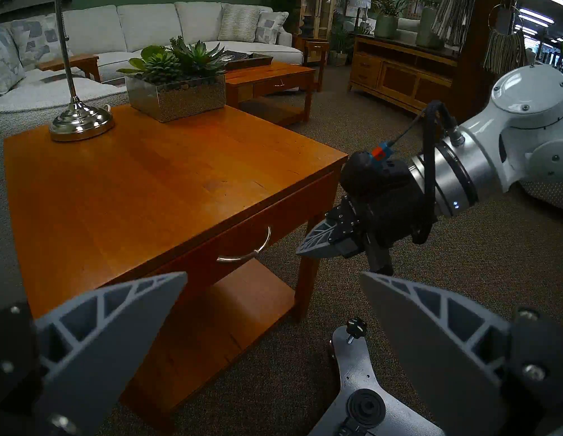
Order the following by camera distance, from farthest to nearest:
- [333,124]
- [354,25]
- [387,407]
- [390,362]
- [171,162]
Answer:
[354,25] > [333,124] > [390,362] > [387,407] > [171,162]

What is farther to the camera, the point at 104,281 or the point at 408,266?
the point at 408,266

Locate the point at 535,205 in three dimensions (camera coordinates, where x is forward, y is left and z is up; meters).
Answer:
(1.617, -1.730, 0.065)

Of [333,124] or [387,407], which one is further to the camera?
[333,124]

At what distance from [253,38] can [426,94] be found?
2013 millimetres

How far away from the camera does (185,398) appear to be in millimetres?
622

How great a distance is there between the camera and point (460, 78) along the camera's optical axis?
5.883 ft

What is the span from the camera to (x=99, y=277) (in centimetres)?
27.6

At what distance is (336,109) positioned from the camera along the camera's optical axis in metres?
2.742

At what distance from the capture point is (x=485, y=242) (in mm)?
1318

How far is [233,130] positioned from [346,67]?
500.5cm

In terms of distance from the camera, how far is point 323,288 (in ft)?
3.403

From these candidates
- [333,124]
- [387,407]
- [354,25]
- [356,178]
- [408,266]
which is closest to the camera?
[356,178]

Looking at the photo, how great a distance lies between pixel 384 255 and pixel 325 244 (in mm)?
73

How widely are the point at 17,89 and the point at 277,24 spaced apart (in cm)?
273.0

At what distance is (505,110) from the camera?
210 millimetres

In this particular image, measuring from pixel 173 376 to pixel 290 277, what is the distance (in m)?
0.541

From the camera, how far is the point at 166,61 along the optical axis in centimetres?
58.0

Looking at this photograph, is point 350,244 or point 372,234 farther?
point 350,244

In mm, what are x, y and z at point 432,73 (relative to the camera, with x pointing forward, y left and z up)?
(2316, -1414, 1327)

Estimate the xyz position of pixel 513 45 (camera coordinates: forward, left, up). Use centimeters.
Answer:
(143.1, -154.2, 111.3)

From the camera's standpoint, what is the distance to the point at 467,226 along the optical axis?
141.0 cm

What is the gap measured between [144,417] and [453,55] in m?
3.100
